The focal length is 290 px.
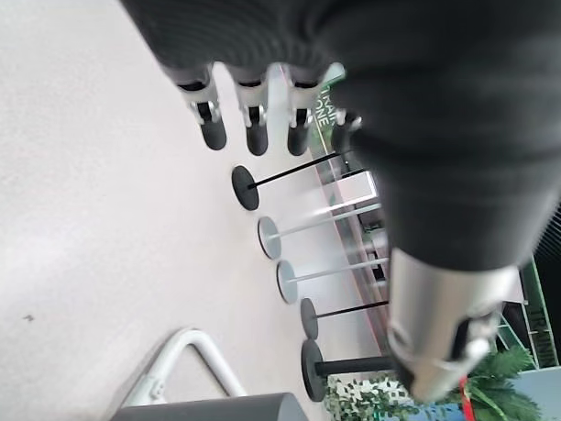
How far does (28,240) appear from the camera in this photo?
52.6 centimetres

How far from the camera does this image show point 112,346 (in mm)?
583

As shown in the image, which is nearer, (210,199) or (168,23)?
(168,23)

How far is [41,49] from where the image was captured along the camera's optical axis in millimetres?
700

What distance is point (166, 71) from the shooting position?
0.437 ft

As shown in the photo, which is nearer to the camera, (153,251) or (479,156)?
(479,156)

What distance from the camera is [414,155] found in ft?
0.243

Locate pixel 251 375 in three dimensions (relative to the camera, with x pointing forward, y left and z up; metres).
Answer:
(0.975, 0.102, -0.579)

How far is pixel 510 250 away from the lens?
0.257 ft

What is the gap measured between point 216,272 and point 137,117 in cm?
55.9

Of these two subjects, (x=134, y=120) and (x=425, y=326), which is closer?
(x=425, y=326)

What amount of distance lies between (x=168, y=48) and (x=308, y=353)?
1551mm

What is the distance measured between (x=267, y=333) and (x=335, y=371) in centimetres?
48.4

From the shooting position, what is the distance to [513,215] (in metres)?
0.072

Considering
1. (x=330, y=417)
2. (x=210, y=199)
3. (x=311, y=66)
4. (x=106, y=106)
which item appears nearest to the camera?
(x=311, y=66)

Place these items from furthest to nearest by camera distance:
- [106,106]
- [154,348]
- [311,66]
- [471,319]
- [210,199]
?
1. [210,199]
2. [106,106]
3. [154,348]
4. [311,66]
5. [471,319]

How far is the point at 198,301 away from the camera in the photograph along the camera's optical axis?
2.841 ft

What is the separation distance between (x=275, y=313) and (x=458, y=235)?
133.3 centimetres

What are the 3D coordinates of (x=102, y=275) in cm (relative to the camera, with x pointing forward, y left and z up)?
(62.6, 38.5, -14.2)

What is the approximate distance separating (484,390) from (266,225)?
67.63 inches

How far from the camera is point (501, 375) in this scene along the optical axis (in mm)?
1719

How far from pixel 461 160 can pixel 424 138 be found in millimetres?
10

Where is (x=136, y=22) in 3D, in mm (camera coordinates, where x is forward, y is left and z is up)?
(100, 48, 62)
